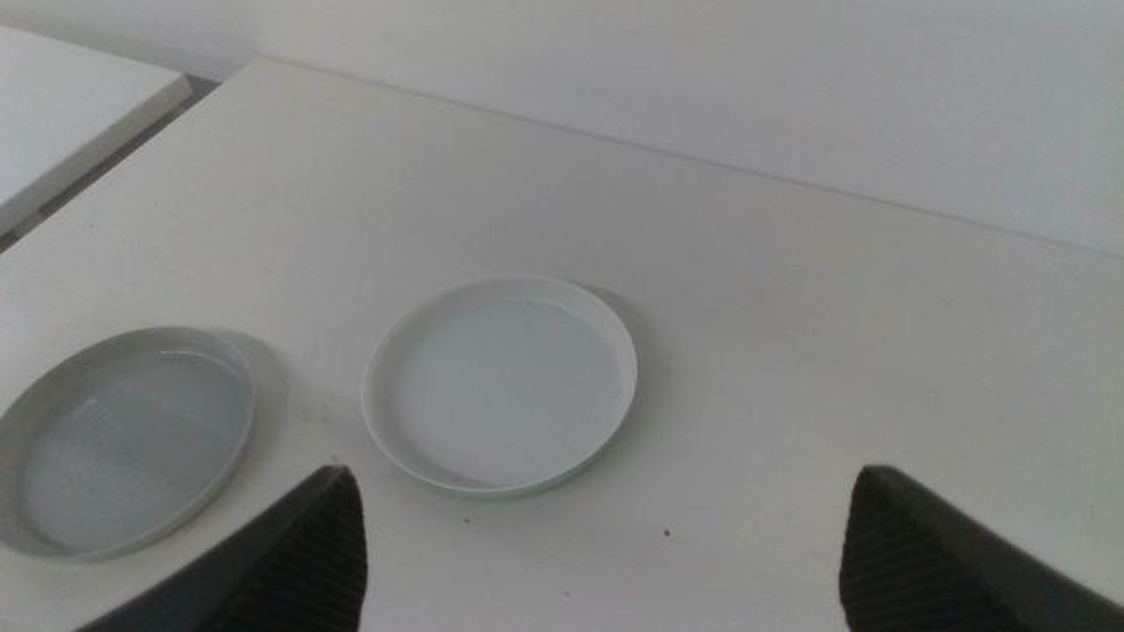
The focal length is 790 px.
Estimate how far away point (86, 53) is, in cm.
92.2
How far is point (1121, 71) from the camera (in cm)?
51.6
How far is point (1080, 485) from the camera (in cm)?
48.5
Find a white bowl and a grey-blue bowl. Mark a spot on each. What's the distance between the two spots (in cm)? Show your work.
White bowl: at (501, 381), depth ≈ 55.7 cm
Grey-blue bowl: at (122, 438), depth ≈ 55.0 cm
Gap in the image plane ≈ 26.3 cm
Depth gap = 55.7 − 55.0 = 0.7 cm
Distance = √(gap in the image plane² + depth gap²) = √(26.3² + 0.7²) = 26.3 cm
